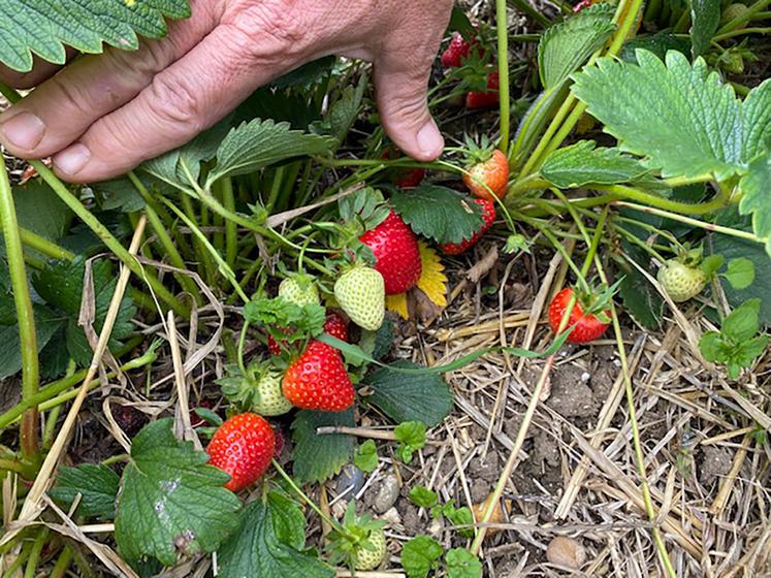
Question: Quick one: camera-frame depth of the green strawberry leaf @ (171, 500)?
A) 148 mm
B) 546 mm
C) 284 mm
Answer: B

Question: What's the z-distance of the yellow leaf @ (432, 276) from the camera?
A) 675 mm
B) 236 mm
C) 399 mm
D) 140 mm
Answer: A

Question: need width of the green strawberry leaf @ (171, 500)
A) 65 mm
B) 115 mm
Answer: A

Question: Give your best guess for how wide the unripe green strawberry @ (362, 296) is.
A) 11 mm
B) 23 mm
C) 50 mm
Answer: B

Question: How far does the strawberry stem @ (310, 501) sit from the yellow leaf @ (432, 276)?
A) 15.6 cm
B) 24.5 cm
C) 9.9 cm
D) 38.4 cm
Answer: A

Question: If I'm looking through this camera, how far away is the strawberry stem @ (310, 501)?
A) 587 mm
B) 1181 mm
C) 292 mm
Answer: A

